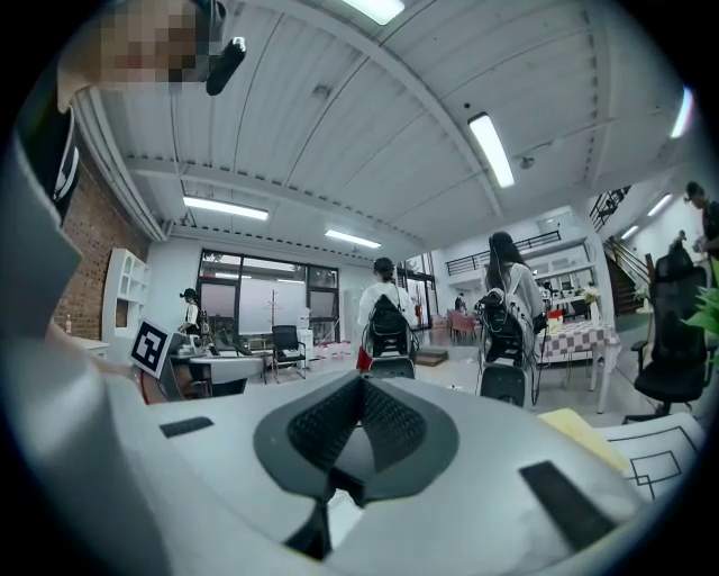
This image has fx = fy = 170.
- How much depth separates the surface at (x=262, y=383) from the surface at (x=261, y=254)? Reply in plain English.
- How much farther the surface at (x=261, y=254) is than the surface at (x=262, y=383) from the camera: 4.4 feet.
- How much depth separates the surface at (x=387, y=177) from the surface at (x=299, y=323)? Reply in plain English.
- How much farther the surface at (x=299, y=323) is than the surface at (x=387, y=177) from the camera: 5.3 feet.
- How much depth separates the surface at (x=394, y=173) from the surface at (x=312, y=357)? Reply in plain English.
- How much farther the surface at (x=312, y=357) is than the surface at (x=394, y=173) from the camera: 5.0 feet.
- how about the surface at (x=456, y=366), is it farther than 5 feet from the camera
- yes
